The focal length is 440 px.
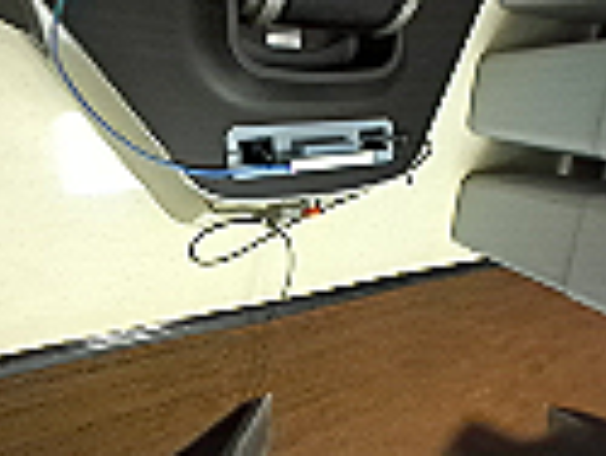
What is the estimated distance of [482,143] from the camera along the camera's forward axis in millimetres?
1148

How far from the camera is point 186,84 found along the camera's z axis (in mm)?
436

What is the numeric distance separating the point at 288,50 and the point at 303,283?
23.08 inches

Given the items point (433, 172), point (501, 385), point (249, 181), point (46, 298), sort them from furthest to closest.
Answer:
point (501, 385) → point (433, 172) → point (46, 298) → point (249, 181)

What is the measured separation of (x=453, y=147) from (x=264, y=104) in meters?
0.77

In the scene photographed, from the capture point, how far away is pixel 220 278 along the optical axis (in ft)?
2.94

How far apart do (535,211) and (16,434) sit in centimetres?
109.4

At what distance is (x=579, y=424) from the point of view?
3.56 inches

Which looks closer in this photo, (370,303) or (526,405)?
(370,303)

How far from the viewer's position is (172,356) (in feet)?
2.93

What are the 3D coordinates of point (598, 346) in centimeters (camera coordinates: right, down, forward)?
(122.3, 49.2, 174.7)

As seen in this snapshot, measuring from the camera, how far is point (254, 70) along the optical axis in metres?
0.44

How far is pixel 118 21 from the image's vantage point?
406mm

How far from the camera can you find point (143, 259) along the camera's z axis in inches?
32.17

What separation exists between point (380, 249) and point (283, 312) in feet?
0.94

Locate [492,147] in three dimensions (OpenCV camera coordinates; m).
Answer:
(0.515, -0.218, 1.169)

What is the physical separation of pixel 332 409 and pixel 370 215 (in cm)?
50.6

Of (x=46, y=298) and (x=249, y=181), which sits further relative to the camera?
(x=46, y=298)

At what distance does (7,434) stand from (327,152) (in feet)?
2.43

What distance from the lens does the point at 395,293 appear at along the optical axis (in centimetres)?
114.4

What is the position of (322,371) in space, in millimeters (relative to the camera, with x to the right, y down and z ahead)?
(48, 351, 1077)

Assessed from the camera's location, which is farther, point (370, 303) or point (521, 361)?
point (521, 361)

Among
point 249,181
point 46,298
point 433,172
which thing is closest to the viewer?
point 249,181
